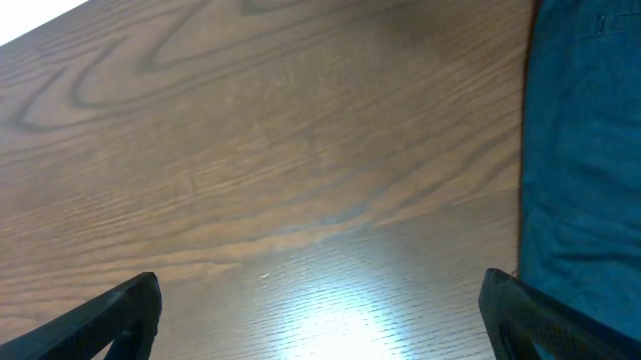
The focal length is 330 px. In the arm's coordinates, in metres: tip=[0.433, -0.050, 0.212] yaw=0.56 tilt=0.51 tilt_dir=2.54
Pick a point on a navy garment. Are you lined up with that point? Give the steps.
Navy garment: at (579, 264)
Going straight down, the gripper lands at: (368, 224)
Gap right in the picture ≈ 0.171 m
Gap up in the picture ≈ -0.026 m
Picture right, in the arm's axes = (cos(yaw), sin(yaw)) = (cos(0.56), sin(0.56)) = (0.847, 0.531)
Picture up, in the arm's axes = (-sin(yaw), cos(yaw)) = (-0.531, 0.847)
Move = gap right × picture right + gap up × picture up = 0.171 × (0.847, 0.531) + (-0.026) × (-0.531, 0.847) = (0.159, 0.069) m
New position = tip + move = (0.433, -0.050) + (0.159, 0.069) = (0.592, 0.019) m
Distance to move = √(0.159² + 0.069²) = 0.173 m
Lined up (within 0.02 m)? 0.173 ≥ 0.02, so no
